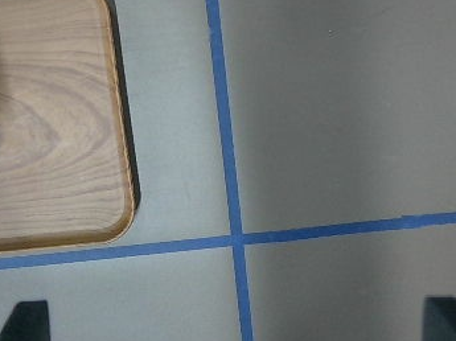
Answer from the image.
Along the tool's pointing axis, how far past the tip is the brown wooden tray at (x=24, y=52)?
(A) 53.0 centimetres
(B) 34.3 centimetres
B
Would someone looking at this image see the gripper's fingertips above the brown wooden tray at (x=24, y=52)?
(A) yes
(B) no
B
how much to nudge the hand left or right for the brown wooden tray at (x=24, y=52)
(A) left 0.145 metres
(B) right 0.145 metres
A
